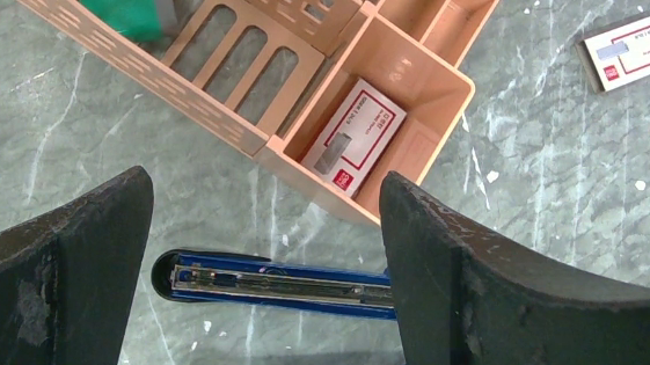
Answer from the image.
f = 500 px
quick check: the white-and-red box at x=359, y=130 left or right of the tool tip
right
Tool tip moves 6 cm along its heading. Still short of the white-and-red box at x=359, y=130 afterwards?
yes
